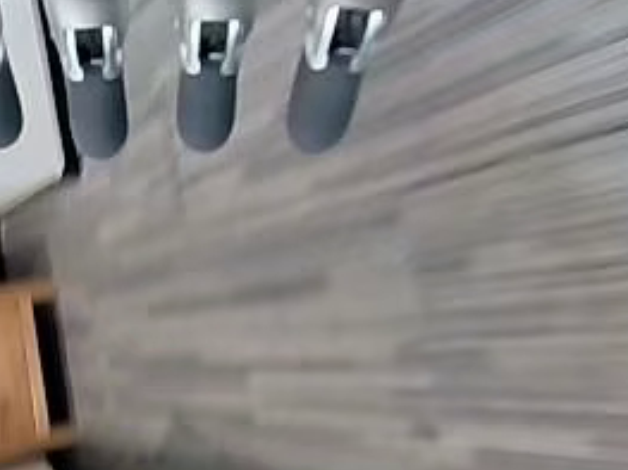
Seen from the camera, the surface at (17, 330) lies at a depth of 54.9 in.
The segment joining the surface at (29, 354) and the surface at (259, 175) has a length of 28.7 in.
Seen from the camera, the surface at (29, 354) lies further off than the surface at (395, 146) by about 23.6 in.
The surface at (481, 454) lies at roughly 31.0 in from the camera.
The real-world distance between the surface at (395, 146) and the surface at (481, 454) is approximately 12.3 in.
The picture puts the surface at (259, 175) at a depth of 37.9 in.
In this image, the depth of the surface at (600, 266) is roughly 26.7 in.
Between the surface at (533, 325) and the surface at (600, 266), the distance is 3.2 in.
